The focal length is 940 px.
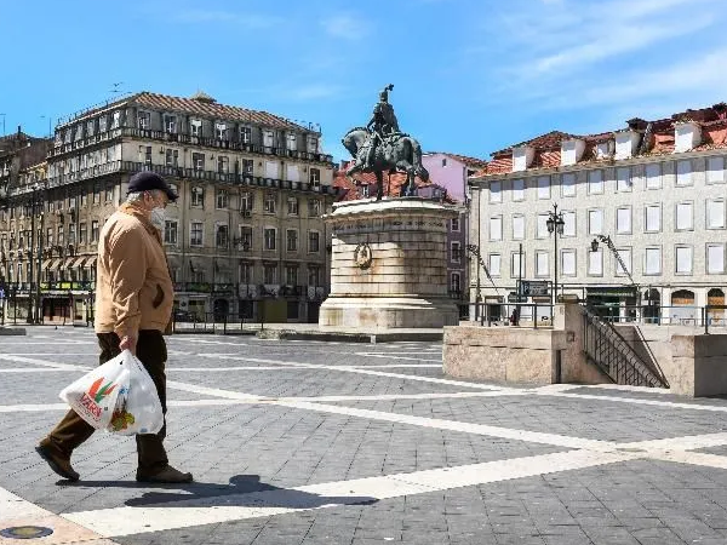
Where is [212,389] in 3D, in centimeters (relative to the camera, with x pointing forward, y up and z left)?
(1313, -164, 212)

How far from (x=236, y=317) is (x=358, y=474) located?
227 feet

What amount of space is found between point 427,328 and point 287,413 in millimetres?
28693

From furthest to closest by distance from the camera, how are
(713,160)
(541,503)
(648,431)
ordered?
(713,160)
(648,431)
(541,503)

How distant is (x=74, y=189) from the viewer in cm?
7674

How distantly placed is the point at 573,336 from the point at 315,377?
4330 millimetres

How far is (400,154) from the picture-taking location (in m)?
41.0

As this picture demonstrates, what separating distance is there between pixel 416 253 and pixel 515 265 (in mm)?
28983

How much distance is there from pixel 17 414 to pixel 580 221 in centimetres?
5739

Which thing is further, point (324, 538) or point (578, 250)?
point (578, 250)

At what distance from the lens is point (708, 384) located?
14.0 m

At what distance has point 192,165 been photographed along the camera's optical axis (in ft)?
245

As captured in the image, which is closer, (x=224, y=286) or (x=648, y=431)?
(x=648, y=431)

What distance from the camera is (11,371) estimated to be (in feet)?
51.7

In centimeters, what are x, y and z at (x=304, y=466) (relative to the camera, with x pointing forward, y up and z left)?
(704, -145, 44)

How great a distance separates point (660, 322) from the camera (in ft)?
72.6

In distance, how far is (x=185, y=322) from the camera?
5136 cm

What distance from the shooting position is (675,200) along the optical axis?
59.7 meters

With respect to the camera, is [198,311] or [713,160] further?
[198,311]

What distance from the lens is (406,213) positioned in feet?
131

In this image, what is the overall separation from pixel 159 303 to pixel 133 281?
11.8 inches

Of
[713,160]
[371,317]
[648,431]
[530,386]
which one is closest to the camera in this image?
[648,431]

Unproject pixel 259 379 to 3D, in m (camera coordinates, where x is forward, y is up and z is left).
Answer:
(15.10, -1.73, 1.67)
